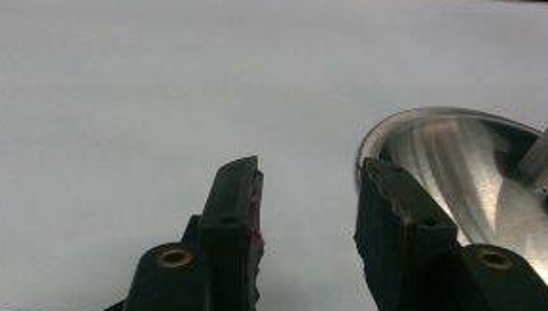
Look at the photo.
How far do you reckon point (x=545, y=182) is from point (x=57, y=245)?
[A] 19.1 cm
[B] 10.5 cm
Answer: A
Please tell me the depth of point (x=169, y=184) as seen from the camera.
[A] 34.0 cm
[B] 16.6 cm
Answer: B
If I drew a straight line from point (x=162, y=177) to point (x=196, y=31), how long would it be?
[A] 22.1 cm
[B] 13.4 cm
Answer: B
How much distance separates the camera from point (x=69, y=302)?
[A] 12.3 cm
[B] 19.5 cm
[C] 7.8 cm
[D] 30.8 cm
Answer: A
Taking point (x=162, y=177) as the reference, how far behind it is point (x=196, y=31) in depth?
[A] 3.4 cm
[B] 5.9 cm
[C] 10.1 cm
Answer: C
Say which is nearer to the lens: point (x=385, y=54) or point (x=57, y=245).
[A] point (x=57, y=245)
[B] point (x=385, y=54)
Answer: A
Give the depth of point (x=545, y=182) relative to the camera.
[A] 35.0 cm
[B] 17.1 cm
Answer: B
